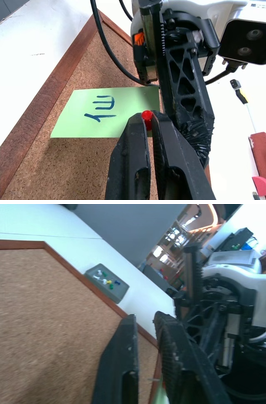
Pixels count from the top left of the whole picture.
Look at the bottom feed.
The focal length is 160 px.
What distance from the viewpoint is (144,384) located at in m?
0.198

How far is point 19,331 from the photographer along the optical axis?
145 millimetres

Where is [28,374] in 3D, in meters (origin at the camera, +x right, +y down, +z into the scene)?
(-0.082, 0.054, 0.126)

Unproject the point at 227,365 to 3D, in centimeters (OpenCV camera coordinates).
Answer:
(8.5, 5.3, 14.4)

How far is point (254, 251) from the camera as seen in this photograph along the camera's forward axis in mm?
159

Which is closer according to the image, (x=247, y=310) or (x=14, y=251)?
(x=247, y=310)

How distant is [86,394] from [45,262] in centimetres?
19.7

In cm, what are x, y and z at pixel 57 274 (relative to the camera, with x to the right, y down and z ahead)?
(-11.3, -4.6, 24.2)

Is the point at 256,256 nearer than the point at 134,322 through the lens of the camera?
No

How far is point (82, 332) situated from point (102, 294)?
10.1cm

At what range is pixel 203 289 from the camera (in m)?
0.138

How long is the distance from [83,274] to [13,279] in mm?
132

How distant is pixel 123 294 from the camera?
35.6 cm

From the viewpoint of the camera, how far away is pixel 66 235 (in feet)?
1.312

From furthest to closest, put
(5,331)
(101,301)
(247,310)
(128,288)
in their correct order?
(128,288) > (101,301) > (5,331) > (247,310)

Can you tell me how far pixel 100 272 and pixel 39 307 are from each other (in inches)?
7.78

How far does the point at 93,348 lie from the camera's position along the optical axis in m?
0.187

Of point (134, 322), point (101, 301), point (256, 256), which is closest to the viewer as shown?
point (134, 322)

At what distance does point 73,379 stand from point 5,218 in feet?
0.999

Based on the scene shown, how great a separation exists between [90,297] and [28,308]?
0.100 meters

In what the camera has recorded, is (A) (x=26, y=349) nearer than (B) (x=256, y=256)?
Yes

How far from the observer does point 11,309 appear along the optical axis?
0.509 feet

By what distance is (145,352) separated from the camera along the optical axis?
24.6cm
